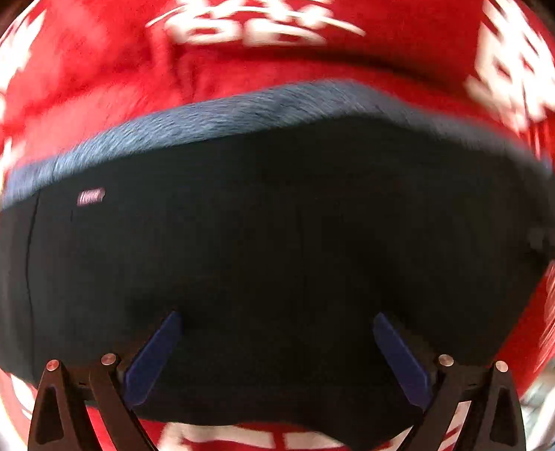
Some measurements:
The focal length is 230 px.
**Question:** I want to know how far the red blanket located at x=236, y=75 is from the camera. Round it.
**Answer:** Around 17 centimeters

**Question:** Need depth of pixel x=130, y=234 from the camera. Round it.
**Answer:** Around 11 centimeters

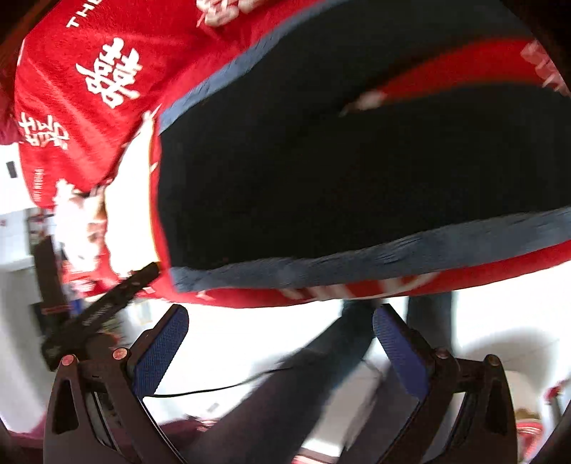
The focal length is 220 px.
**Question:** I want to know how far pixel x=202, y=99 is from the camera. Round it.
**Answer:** Around 29 centimeters

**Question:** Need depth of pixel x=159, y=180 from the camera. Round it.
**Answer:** Around 36 centimeters

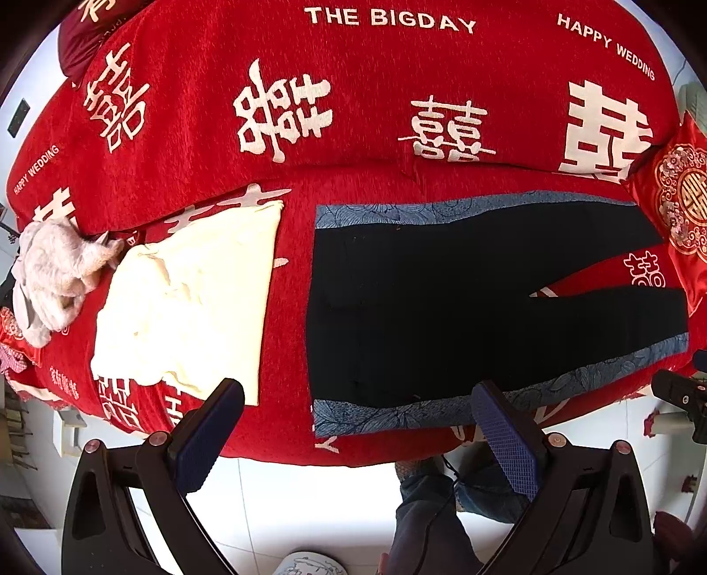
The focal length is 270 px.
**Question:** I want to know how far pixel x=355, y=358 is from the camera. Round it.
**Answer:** Around 32 centimeters

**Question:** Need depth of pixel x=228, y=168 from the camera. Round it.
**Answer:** Around 47 centimeters

